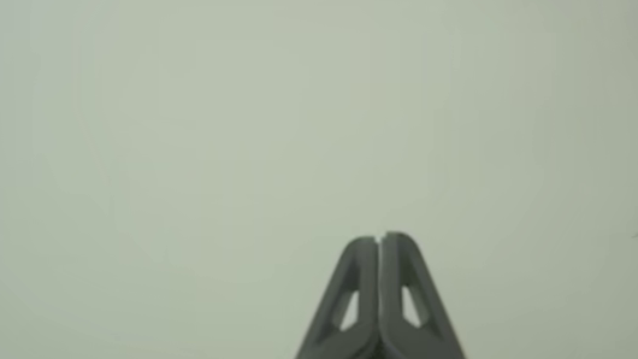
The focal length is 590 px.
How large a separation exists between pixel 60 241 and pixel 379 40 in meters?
0.527

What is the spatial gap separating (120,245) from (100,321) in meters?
0.152

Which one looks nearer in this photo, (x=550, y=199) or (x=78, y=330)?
(x=550, y=199)

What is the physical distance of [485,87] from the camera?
2.329ft

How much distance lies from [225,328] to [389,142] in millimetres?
392

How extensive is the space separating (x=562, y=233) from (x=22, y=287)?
78.7 cm

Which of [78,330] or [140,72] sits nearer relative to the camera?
[140,72]

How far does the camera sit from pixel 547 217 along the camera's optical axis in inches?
30.70

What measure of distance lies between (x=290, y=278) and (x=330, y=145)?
0.219 meters

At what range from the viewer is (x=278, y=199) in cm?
80.3

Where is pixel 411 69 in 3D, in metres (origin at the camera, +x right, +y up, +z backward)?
(0.108, 0.128, -0.709)

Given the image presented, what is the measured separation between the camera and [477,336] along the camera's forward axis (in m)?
0.882

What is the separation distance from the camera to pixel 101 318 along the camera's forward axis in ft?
3.001

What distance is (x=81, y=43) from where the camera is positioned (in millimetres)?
723

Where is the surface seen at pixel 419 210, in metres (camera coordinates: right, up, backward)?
(0.134, -0.042, -0.793)

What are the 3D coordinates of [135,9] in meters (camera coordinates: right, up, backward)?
(-0.208, 0.191, -0.702)

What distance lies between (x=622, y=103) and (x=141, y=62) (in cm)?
57.4

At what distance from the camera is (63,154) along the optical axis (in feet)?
2.600

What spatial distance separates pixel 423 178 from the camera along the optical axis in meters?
0.772

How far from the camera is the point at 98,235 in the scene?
33.33 inches

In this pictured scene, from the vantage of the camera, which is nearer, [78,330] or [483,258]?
[483,258]
